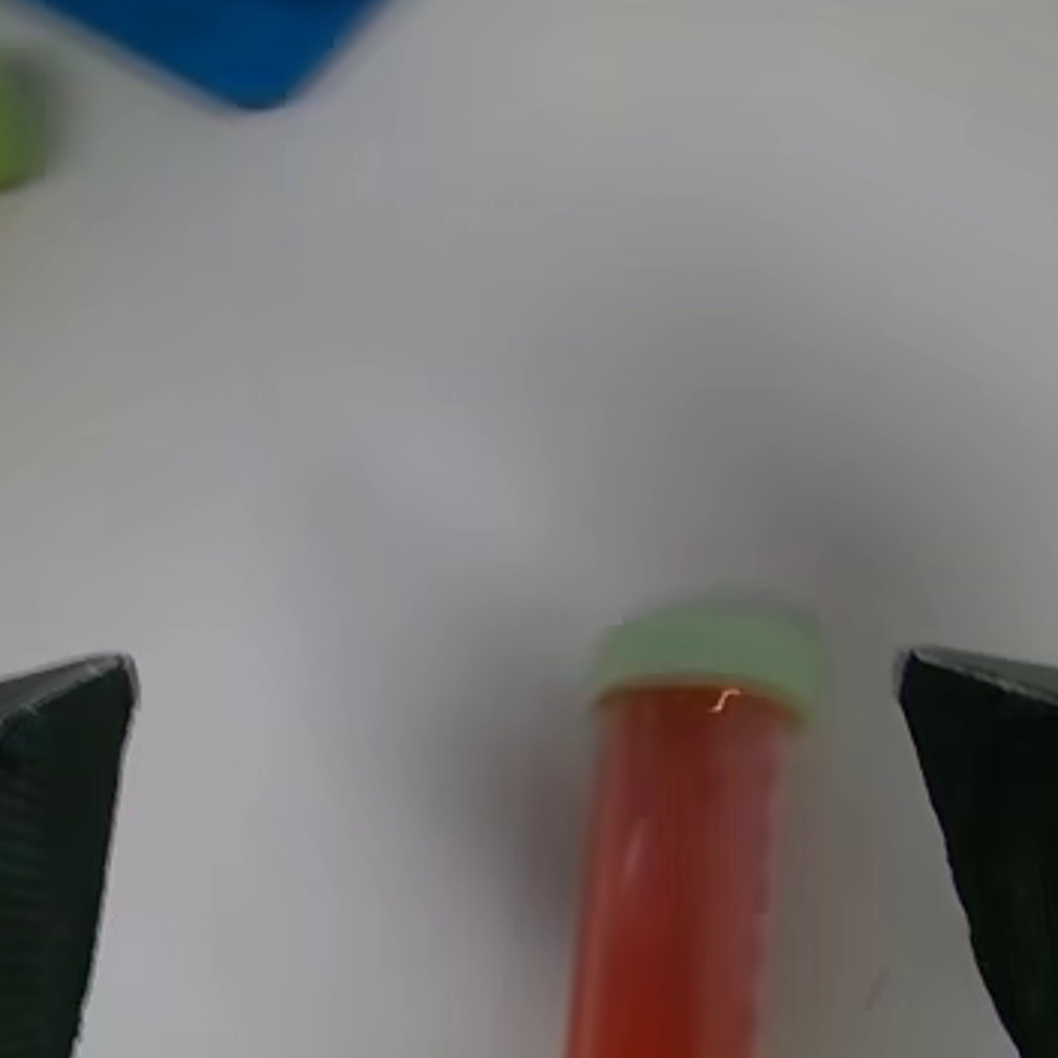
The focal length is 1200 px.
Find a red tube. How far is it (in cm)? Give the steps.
Pixel: (707, 689)
Endpoints: (588, 887), (764, 909)
Size in pixels = sqrt((764 - 588)^2 + (909 - 887)^2) = 177 px
Real size ≈ 2.5 cm
Depth = focal length * real size / size in pixels = 1200 * 2.5 / 177 = 16.9 cm
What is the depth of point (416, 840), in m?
0.186
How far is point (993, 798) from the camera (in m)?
0.087
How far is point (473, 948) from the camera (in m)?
0.180
